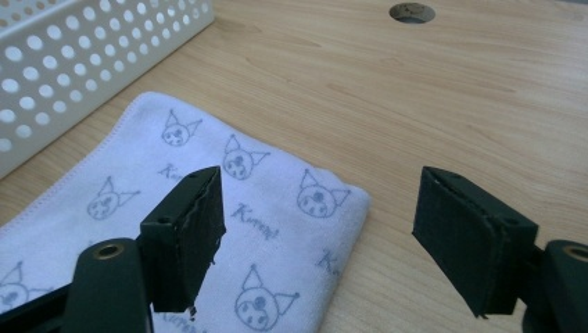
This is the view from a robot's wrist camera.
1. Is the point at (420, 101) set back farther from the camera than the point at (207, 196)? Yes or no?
Yes
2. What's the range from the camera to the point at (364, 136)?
22.5 centimetres
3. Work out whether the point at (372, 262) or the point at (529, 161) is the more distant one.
The point at (529, 161)
